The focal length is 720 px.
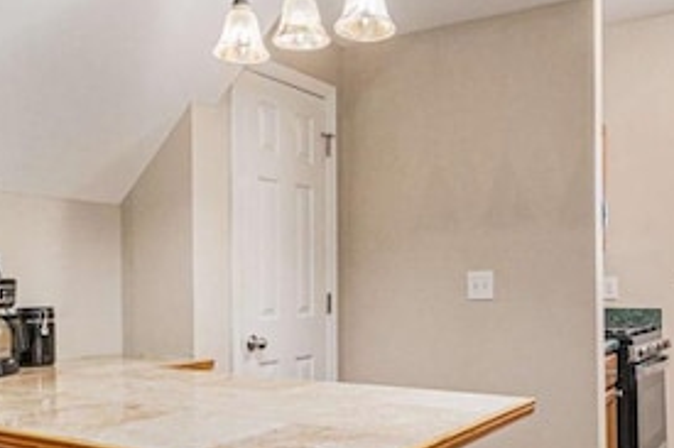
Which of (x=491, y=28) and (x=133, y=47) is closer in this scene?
(x=133, y=47)

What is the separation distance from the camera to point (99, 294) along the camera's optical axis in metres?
2.91

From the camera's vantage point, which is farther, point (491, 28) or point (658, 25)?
point (658, 25)

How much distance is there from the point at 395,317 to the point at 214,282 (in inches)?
37.8

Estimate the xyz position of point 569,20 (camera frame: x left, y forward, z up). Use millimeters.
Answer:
(-965, 3012, 829)

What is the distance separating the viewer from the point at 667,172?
423cm

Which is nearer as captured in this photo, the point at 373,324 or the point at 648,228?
the point at 373,324

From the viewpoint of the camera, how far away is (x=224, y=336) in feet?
9.65

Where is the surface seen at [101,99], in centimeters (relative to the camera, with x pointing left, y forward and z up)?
(81, 262, 43)

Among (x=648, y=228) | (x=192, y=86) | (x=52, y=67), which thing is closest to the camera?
(x=52, y=67)

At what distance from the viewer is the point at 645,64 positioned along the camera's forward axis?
4336mm

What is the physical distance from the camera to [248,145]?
3.15 meters

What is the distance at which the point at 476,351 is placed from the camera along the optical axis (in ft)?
10.4

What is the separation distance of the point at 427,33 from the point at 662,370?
216 centimetres

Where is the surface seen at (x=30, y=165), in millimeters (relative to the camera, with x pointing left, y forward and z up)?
(1060, 2608, 195)

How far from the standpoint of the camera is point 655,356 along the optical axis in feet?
11.9

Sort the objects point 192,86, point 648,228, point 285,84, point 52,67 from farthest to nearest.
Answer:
point 648,228 → point 285,84 → point 192,86 → point 52,67

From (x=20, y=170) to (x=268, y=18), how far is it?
107 cm

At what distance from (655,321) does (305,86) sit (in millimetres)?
2279

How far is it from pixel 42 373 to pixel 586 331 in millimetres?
2035

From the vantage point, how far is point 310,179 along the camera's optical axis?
3.53 m

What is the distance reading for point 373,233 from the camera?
356cm

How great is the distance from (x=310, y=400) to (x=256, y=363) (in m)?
1.47
